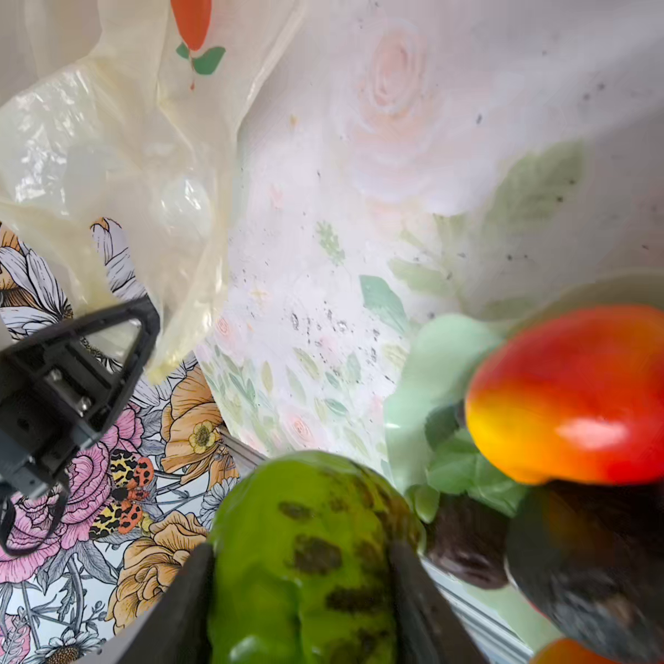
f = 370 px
- If you slide a sheet of paper down over the printed photo from its top edge, which of the green leaf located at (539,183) or the bumpy green fruit located at (310,519) gets hidden first?
- The green leaf.
- First claim: the bumpy green fruit located at (310,519) is nearer the camera than the green leaf. Second claim: the green leaf is nearer the camera than the bumpy green fruit located at (310,519). Which is true, the first claim or the second claim?
- The first claim.
- If a spotlight crossed the photo starting at the left edge, would it light the green leaf after or before lighting the centre?
- After.
- Which of the green leaf or the bumpy green fruit located at (310,519) would a right-to-left scan of the image pass over second?
- The bumpy green fruit.
- For a loop over y counting down from height-1 in top-left-origin pixel coordinates, which is reached first, the bumpy green fruit located at (310,519) or the green leaf?
- The bumpy green fruit.
